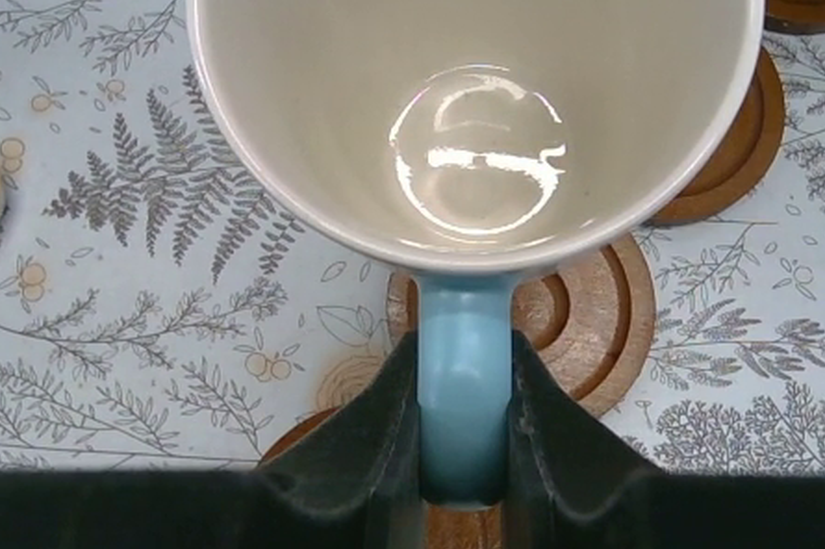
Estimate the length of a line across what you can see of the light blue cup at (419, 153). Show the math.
True size ≈ 6.3 cm
Edges: (238, 153), (709, 153)
Size in pixels = 709 - 238 = 471 px
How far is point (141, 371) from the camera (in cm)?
30.0
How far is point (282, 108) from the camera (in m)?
0.12
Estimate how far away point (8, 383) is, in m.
0.30
